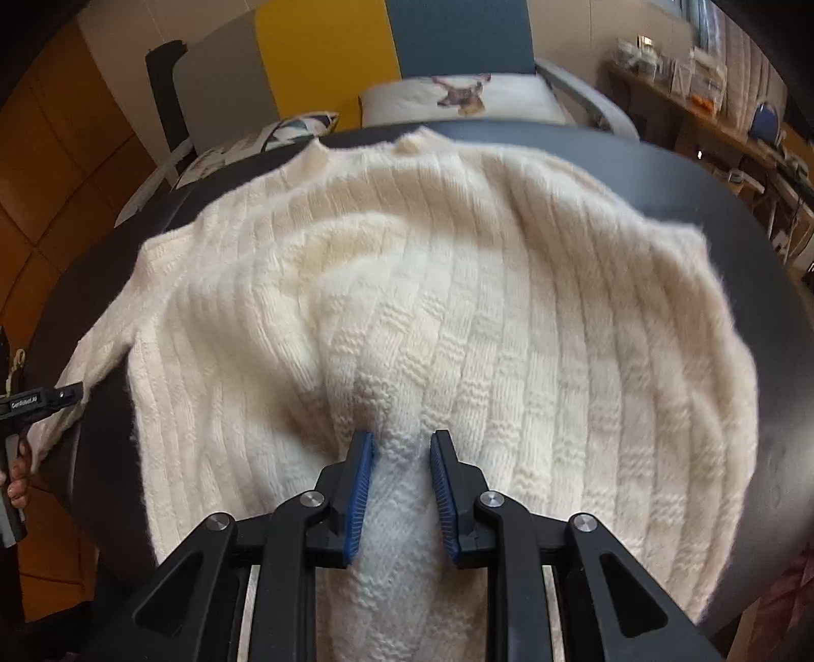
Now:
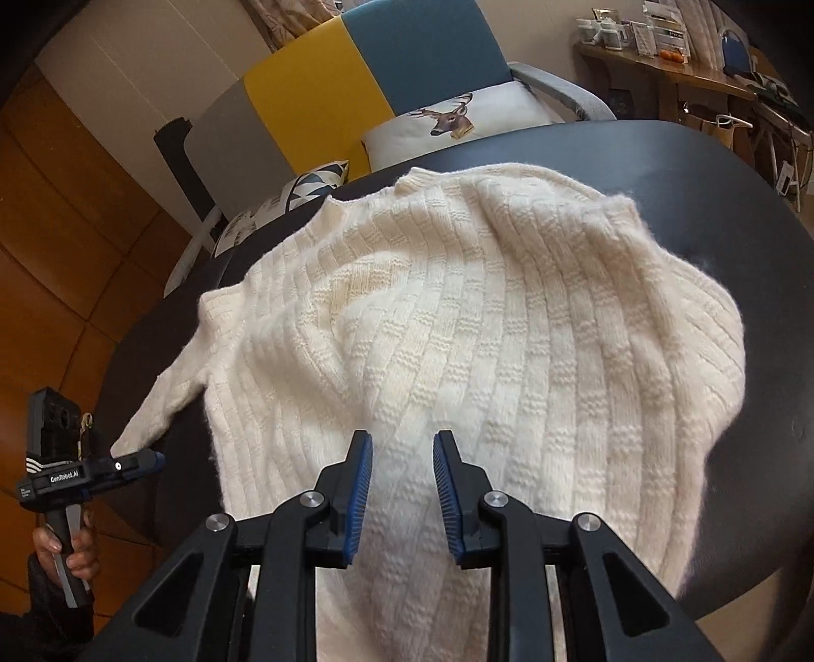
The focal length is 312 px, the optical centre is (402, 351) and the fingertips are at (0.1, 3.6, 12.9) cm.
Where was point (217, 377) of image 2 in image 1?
[145, 335]
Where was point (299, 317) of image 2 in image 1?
[258, 276]
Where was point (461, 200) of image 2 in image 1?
[482, 174]
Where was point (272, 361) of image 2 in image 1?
[213, 326]
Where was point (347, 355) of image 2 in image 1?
[320, 344]
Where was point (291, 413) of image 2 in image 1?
[234, 399]
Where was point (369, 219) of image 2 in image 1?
[362, 172]
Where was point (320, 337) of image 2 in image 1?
[282, 307]
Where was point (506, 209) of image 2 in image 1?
[548, 197]
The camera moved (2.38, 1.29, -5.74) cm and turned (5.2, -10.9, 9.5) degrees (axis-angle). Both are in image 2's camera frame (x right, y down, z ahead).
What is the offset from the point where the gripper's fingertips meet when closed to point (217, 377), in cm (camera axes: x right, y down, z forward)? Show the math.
Match in image 1: (145, 335)
Lens distortion: too large to triangulate
Depth ≈ 30.1 cm
Right of the camera ≈ -20.5 cm
Down from the camera ≈ 2.9 cm
Offset = (right, down, depth) − fingertips = (-20.5, 2.9, 30.1) − (0.1, 3.6, 12.9) = (-20.6, -0.7, 17.2) cm
Would closing now pinch that exact spot? no
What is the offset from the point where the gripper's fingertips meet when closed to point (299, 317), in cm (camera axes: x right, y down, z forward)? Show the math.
Match in image 1: (258, 276)
Lens distortion: too large to triangulate
Depth ≈ 23.6 cm
Right of the camera ≈ -8.2 cm
Down from the camera ≈ -2.7 cm
Offset = (right, down, depth) − fingertips = (-8.2, -2.7, 23.6) − (0.1, 3.6, 12.9) = (-8.3, -6.3, 10.7) cm
Would closing now pinch that exact spot? no
